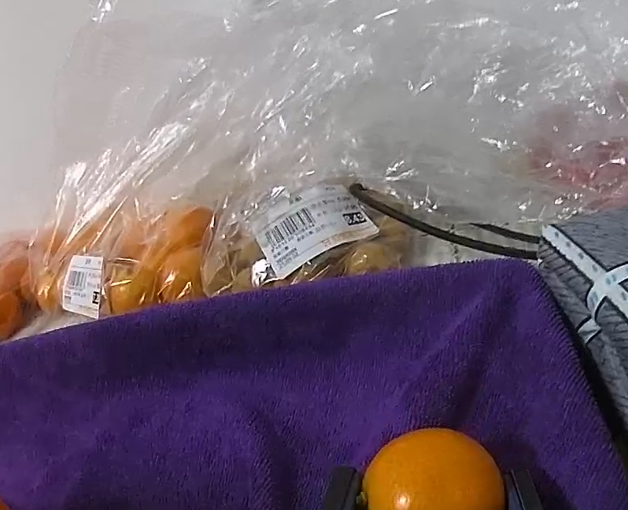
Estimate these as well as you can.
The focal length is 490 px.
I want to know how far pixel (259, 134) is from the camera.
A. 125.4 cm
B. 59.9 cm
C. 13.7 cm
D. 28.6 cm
D
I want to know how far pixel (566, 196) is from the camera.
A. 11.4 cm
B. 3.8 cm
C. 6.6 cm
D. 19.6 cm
D
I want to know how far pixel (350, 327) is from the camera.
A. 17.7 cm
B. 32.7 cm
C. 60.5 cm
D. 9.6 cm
A
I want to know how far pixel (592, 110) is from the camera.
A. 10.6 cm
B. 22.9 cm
B
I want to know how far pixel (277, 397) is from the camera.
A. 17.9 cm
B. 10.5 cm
A
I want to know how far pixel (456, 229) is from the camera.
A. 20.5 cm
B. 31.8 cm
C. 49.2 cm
A
